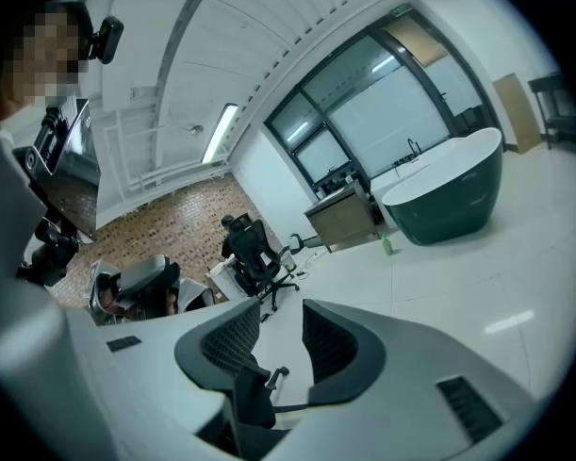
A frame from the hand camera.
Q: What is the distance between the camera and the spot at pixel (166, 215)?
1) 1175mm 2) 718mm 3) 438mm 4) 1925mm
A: 4) 1925mm
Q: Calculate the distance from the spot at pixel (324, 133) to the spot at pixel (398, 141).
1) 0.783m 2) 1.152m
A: 2) 1.152m
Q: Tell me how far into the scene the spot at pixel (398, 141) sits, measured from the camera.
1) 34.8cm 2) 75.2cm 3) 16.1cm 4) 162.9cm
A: 4) 162.9cm
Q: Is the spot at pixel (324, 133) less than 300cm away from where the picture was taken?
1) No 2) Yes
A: 2) Yes
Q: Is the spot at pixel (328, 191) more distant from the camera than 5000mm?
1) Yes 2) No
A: 2) No
